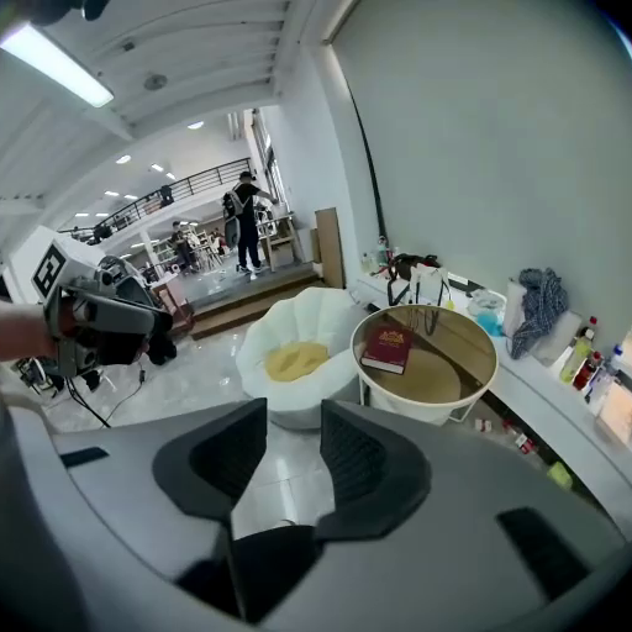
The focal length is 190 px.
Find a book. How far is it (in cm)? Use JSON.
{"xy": [389, 343], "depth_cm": 66.3}
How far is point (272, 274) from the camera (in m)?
2.942
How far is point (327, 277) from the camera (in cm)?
259.0
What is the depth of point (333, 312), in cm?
117.6
